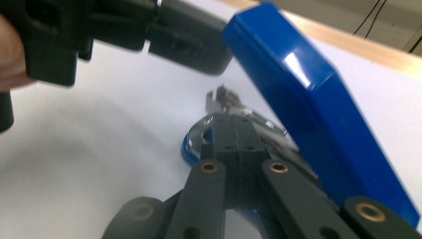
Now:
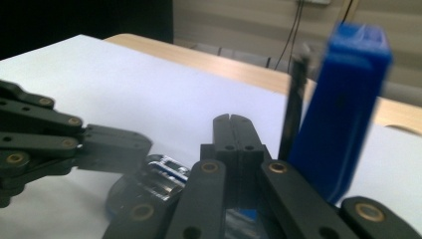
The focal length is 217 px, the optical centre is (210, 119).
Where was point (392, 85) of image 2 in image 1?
out of view
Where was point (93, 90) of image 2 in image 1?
hidden
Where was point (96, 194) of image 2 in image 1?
[165, 142]
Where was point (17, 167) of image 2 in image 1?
moved
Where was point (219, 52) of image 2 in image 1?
hidden
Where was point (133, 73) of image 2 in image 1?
hidden
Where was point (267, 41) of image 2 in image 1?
[341, 13]
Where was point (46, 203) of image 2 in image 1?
[117, 139]
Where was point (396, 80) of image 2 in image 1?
out of view
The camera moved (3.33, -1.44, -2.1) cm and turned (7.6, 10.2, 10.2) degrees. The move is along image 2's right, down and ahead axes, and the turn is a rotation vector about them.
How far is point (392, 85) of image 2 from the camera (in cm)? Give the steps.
Same point in image 1: out of view, so can't triangulate
Estimated depth ≈ 113.0 cm
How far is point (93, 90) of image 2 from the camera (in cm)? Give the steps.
Same point in image 1: hidden, so can't triangulate
Estimated depth ≈ 27.4 cm
